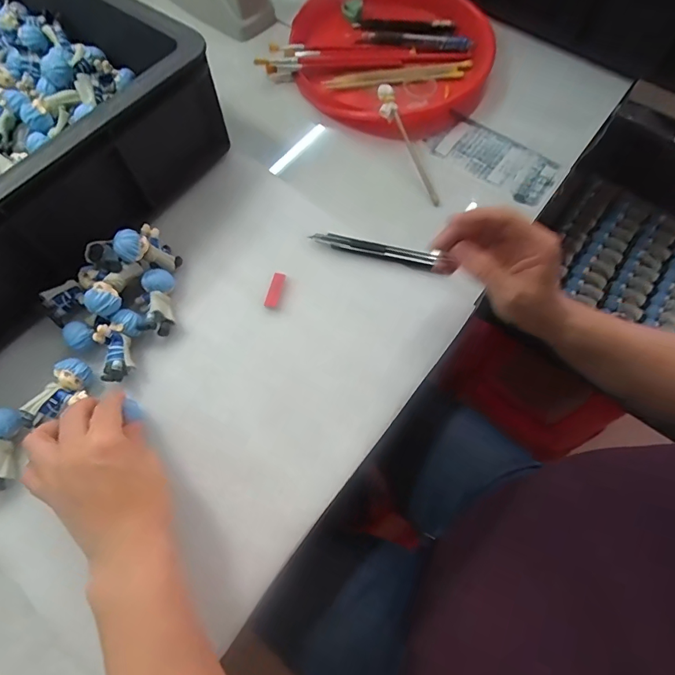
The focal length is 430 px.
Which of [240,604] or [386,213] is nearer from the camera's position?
[240,604]

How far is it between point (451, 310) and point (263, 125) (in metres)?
0.347

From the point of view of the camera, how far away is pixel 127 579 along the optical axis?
0.811ft

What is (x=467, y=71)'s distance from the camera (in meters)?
0.556

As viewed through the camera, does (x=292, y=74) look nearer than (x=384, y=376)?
No

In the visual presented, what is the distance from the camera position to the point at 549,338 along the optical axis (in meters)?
0.355

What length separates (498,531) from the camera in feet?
1.020

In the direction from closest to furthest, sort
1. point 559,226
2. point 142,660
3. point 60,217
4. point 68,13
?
point 142,660 < point 60,217 < point 68,13 < point 559,226

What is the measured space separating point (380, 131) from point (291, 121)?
117mm

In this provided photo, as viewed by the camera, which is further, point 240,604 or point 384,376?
point 384,376

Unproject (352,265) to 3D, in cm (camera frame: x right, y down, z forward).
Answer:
(1.5, -7.2, 43.1)

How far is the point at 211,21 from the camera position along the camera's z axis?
0.611 metres

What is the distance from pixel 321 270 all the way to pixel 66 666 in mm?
365

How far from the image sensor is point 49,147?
333mm

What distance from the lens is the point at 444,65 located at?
21.71 inches

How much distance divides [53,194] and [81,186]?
0.023m

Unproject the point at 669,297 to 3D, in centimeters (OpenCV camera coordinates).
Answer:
(55.0, -6.6, 71.1)

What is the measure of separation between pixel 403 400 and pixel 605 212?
0.658 metres

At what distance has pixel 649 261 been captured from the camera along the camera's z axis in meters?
0.739

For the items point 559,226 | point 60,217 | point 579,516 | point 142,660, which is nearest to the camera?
point 142,660

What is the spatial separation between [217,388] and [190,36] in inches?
12.45

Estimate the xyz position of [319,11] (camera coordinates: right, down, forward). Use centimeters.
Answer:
(-2.3, -43.3, 57.1)

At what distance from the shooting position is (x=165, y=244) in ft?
1.400
